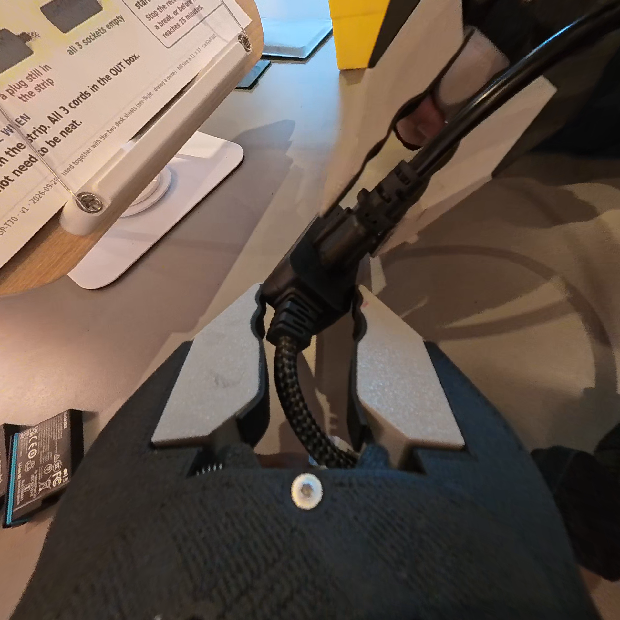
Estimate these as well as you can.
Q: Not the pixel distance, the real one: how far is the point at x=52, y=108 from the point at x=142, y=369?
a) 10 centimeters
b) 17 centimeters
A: b
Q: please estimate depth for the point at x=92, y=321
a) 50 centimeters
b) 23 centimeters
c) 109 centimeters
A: b
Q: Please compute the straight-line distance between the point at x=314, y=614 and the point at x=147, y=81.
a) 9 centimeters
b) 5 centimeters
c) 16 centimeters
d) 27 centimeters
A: d
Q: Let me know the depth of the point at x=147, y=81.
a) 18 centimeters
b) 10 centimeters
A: a
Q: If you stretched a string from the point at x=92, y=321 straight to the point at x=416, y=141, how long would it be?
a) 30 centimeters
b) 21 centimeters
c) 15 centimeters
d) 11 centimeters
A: a
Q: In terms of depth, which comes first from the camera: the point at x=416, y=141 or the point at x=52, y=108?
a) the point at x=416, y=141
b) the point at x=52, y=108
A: b
